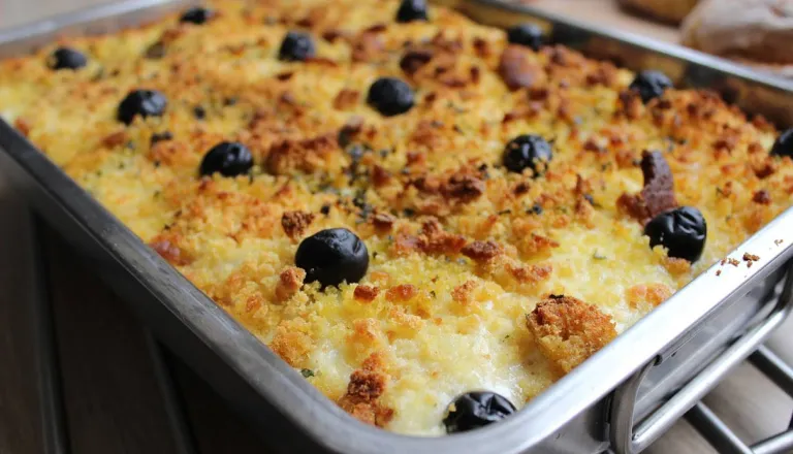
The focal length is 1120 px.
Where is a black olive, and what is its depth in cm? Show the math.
Location: (332, 257)
Edges: (294, 256), (368, 258)
Apparent size = sqrt((368 - 294)**2 + (258 - 256)**2) = 74 px
Real size ~ 2.3 cm
Depth = focal length * real size / apparent size = 1120 * 2.3 / 74 = 34.8 cm
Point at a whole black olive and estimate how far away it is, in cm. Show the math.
Location: (476, 411)
Edges: (443, 420), (511, 402)
Apparent size = sqrt((511 - 443)**2 + (420 - 402)**2) = 70 px
Real size ~ 1.9 cm
Depth = focal length * real size / apparent size = 1120 * 1.9 / 70 = 30.4 cm
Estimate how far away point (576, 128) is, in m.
0.435
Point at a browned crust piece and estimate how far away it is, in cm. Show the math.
Location: (569, 330)
Edges: (526, 323), (615, 336)
Apparent size = sqrt((615 - 526)**2 + (336 - 323)**2) = 90 px
Real size ~ 2.6 cm
Depth = focal length * real size / apparent size = 1120 * 2.6 / 90 = 32.4 cm
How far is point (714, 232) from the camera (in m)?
0.373
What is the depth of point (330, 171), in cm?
41.1
